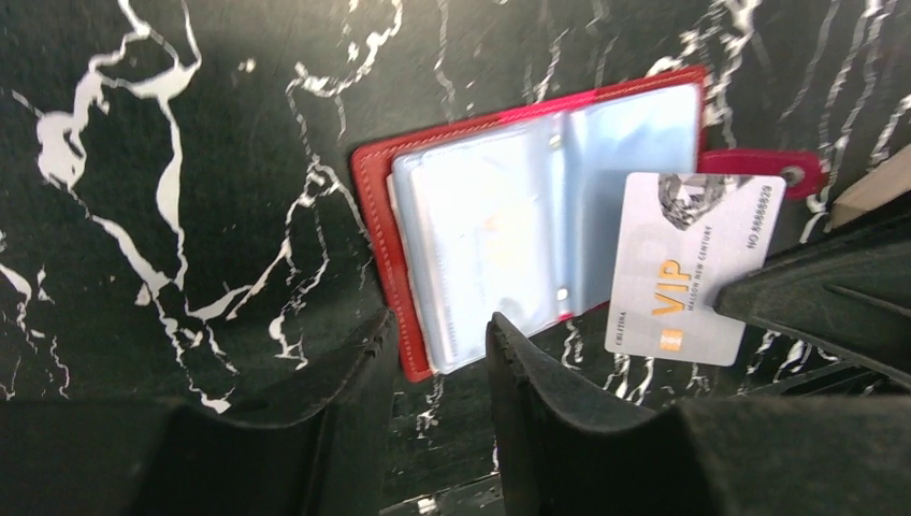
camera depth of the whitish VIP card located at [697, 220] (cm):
17.6
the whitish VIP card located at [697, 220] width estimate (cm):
5.1
